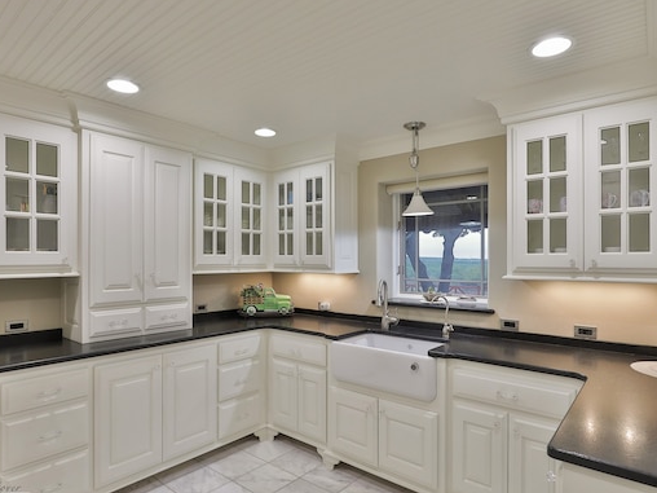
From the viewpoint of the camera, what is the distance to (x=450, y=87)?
2.37 metres

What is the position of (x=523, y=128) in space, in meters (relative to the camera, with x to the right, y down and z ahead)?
(1.18, -0.71, 2.44)

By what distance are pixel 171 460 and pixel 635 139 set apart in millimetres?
3402

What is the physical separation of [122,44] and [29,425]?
6.54 ft

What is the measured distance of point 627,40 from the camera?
1855mm

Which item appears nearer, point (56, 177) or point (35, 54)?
point (35, 54)

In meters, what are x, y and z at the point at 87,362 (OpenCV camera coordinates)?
(-1.40, 0.68, 2.38)

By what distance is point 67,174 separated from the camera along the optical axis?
2.59 meters

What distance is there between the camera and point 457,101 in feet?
8.46

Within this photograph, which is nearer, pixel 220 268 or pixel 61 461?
pixel 61 461

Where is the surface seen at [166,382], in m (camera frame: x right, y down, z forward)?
(-1.09, 0.91, 2.74)

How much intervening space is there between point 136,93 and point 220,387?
6.87 feet

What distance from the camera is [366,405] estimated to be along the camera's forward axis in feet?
8.80

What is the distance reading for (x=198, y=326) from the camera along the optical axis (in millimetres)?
3303

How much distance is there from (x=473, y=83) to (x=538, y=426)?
188 centimetres

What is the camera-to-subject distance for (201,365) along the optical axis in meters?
2.94

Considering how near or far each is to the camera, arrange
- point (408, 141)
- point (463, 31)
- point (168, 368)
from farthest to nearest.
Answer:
point (408, 141)
point (168, 368)
point (463, 31)

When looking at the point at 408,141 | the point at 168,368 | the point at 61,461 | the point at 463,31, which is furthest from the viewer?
the point at 408,141

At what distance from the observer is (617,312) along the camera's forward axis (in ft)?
7.70

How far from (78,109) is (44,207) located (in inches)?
25.2

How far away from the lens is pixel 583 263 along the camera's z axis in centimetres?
221

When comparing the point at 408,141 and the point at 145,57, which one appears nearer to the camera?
the point at 145,57

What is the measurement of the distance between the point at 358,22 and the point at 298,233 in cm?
214
